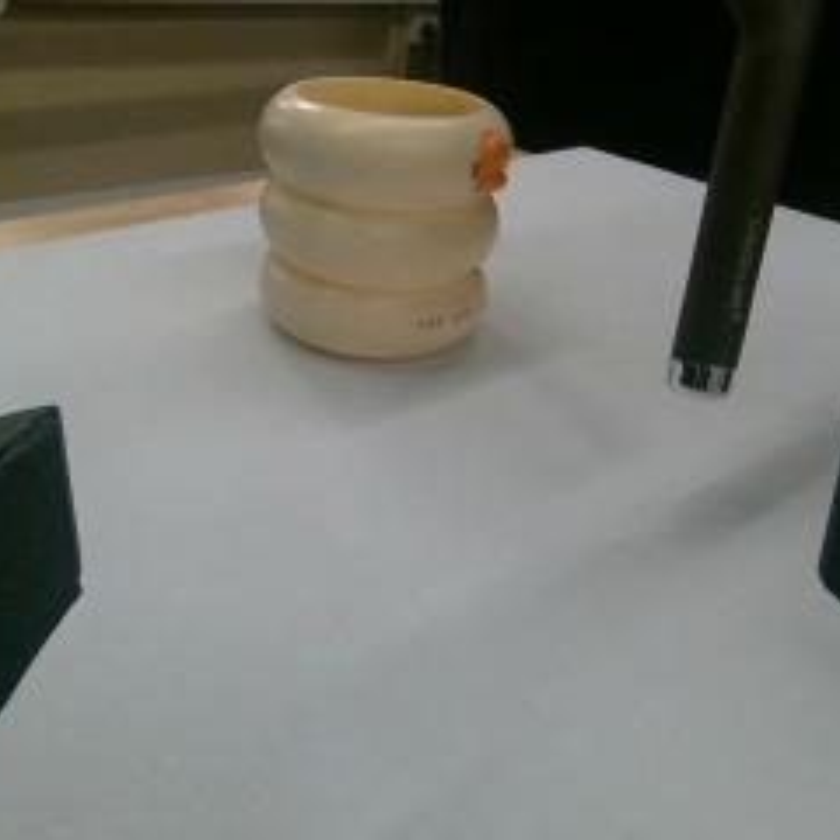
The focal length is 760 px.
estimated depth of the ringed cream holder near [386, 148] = 275 mm.
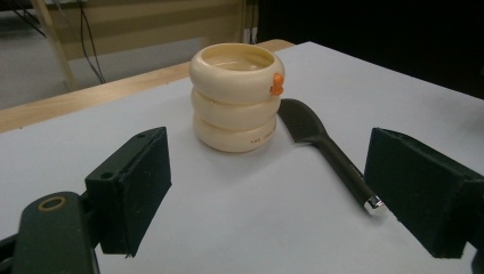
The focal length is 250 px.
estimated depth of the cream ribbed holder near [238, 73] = 232 mm.
